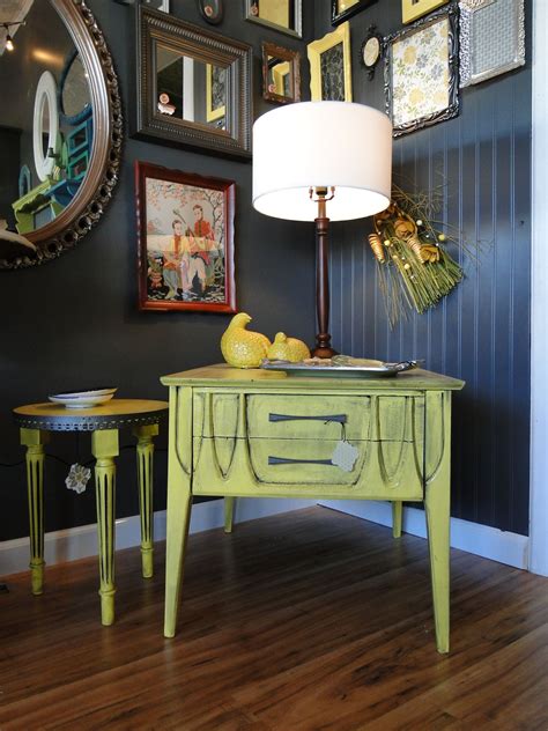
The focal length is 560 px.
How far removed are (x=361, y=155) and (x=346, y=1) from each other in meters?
1.25

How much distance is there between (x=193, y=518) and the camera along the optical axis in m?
2.19

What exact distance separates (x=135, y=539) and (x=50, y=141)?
1.41 meters

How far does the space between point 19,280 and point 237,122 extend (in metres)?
1.07

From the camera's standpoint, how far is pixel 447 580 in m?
1.33

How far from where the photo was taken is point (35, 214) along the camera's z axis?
5.94 ft

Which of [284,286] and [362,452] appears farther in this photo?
[284,286]

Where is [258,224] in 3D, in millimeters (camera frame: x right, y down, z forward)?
(-66, -596, 2377)

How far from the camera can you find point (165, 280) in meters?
2.09

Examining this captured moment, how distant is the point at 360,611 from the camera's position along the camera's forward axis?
5.03 feet

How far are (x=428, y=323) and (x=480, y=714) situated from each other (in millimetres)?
1323

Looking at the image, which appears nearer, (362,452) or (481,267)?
(362,452)

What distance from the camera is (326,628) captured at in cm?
144

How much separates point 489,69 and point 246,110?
3.04 feet

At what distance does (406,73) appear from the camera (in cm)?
213

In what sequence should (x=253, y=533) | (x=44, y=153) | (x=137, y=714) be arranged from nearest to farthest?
(x=137, y=714)
(x=44, y=153)
(x=253, y=533)

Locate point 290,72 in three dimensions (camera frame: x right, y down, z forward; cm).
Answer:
(7, -127, 244)

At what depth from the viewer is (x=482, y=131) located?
1.91 metres

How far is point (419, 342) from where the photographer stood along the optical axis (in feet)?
7.02

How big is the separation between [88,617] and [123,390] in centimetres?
79

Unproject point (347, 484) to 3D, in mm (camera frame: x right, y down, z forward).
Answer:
(176, 284, 1343)

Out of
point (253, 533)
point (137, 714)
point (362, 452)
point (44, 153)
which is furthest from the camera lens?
point (253, 533)

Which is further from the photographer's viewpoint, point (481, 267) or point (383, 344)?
point (383, 344)
